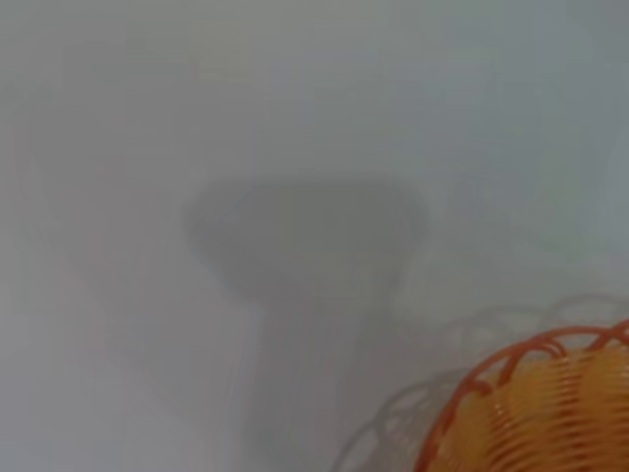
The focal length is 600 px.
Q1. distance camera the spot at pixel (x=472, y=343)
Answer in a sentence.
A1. Seen from the camera, the spot at pixel (x=472, y=343) lies at a depth of 25.1cm.

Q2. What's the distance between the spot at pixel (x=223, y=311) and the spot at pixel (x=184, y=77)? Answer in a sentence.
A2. A string stretched from the spot at pixel (x=223, y=311) to the spot at pixel (x=184, y=77) would measure 13.0cm.

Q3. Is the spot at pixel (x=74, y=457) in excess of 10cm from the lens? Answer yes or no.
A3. Yes.

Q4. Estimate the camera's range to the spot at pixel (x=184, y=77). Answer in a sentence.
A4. The camera is separated from the spot at pixel (x=184, y=77) by 30.9cm.

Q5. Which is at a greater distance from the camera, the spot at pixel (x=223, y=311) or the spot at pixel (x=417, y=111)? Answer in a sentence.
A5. Between the spot at pixel (x=417, y=111) and the spot at pixel (x=223, y=311), the one that lies farther from the camera is the spot at pixel (x=417, y=111).

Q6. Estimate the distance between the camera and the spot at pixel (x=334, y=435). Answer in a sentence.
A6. Seen from the camera, the spot at pixel (x=334, y=435) lies at a depth of 23.2cm.

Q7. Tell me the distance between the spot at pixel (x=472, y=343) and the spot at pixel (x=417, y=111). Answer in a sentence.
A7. The actual distance between the spot at pixel (x=472, y=343) and the spot at pixel (x=417, y=111) is close to 12.3cm.

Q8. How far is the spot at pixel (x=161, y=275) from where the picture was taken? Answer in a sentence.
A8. The distance between the camera and the spot at pixel (x=161, y=275) comes out to 25.8cm.

